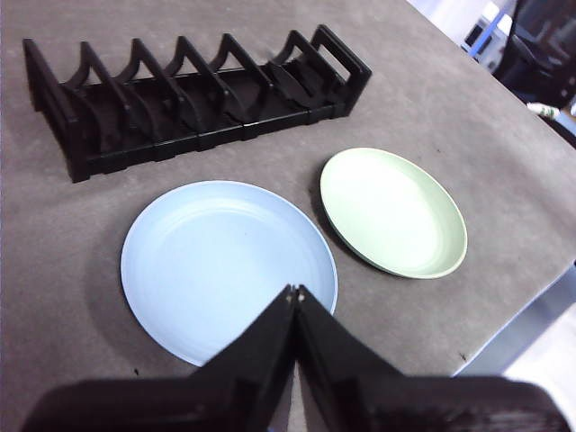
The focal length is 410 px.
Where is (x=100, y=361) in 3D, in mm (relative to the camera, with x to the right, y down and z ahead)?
(-148, 110, 313)

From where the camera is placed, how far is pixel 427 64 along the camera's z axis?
33.22 inches

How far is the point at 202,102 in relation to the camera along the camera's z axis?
0.49 m

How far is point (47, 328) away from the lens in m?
0.31

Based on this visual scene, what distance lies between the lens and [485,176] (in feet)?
2.17

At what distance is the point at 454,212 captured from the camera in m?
0.54

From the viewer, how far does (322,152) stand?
559 mm

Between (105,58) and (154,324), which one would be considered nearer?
(154,324)

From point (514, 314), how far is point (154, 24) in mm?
623

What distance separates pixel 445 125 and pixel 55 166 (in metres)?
0.60

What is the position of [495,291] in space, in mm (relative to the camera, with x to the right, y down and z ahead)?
(249, 93, 510)

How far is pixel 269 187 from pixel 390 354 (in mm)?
225

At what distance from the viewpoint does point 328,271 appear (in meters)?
0.41

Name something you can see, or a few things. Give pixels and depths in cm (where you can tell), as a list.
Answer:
- green plate (391,210): 53.4 cm
- blue plate (226,261): 39.8 cm
- rack (190,90)

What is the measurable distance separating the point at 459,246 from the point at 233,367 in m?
0.48

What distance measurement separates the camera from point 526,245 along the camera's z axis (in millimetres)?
589

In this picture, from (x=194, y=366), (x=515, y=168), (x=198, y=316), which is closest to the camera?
(x=194, y=366)

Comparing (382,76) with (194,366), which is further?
(382,76)
